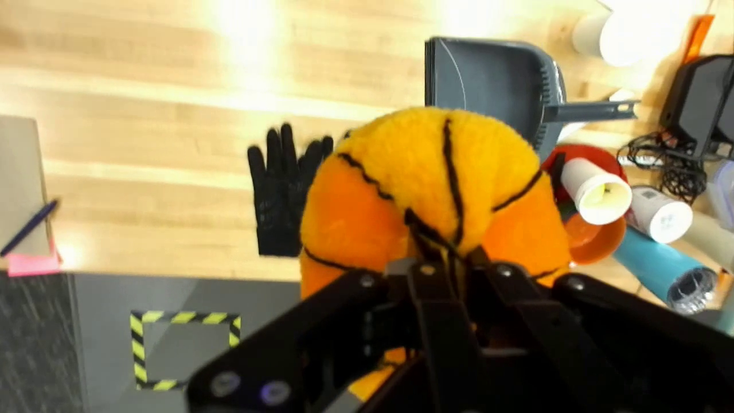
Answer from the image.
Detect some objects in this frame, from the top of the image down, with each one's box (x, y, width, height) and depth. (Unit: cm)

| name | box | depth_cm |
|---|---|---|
| white paper cup | [572, 11, 97, 56] | 60.3 |
| gray dustpan | [425, 38, 213, 123] | 69.6 |
| black electronic device | [660, 54, 74, 105] | 69.7 |
| black glove | [248, 123, 85, 134] | 67.6 |
| black cable | [617, 132, 90, 72] | 77.3 |
| red bowl | [541, 145, 87, 58] | 73.7 |
| white paper cup | [561, 158, 71, 67] | 68.0 |
| white paper cup | [626, 186, 67, 58] | 69.5 |
| orange bowl | [564, 213, 63, 52] | 77.4 |
| blue cylindrical bottle | [614, 227, 103, 87] | 67.7 |
| pink sticky note | [6, 241, 55, 36] | 67.1 |

